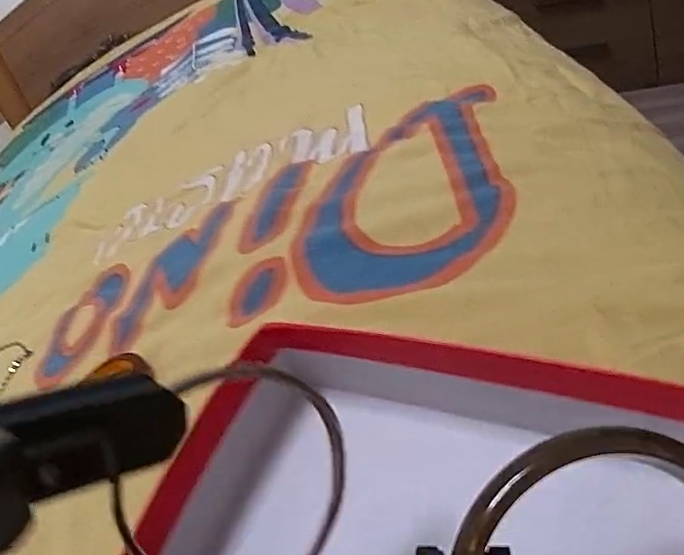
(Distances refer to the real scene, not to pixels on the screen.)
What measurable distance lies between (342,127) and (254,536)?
14.05 inches

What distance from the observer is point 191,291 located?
0.351 m

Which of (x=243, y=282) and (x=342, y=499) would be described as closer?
(x=342, y=499)

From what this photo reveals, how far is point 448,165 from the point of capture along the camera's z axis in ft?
1.141

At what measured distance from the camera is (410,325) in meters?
0.247

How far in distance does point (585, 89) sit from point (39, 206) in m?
0.836

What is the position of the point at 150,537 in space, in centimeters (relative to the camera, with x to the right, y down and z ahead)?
(-7.7, 9.2, 18.6)

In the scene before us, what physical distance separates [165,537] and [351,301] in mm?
141

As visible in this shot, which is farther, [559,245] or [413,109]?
[413,109]

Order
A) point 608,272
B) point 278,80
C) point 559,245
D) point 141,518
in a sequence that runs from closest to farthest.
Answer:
point 141,518, point 608,272, point 559,245, point 278,80

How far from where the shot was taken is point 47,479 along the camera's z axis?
0.297ft

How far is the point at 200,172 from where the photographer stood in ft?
1.776

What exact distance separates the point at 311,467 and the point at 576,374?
114 millimetres

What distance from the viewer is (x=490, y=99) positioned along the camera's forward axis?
413 mm

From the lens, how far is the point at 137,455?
0.359 feet

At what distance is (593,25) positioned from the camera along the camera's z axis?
129.5 centimetres

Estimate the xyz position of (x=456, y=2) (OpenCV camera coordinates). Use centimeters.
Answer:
(15.2, -44.7, 79.6)

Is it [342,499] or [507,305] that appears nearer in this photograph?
[342,499]

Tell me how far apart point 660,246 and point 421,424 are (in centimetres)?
14.9

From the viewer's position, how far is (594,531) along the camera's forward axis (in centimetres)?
14.4

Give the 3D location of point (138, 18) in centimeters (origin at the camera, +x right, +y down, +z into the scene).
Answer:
(-69.0, -87.2, 159.7)

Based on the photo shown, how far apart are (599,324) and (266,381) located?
142mm

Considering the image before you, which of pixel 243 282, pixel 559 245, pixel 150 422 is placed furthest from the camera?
pixel 243 282
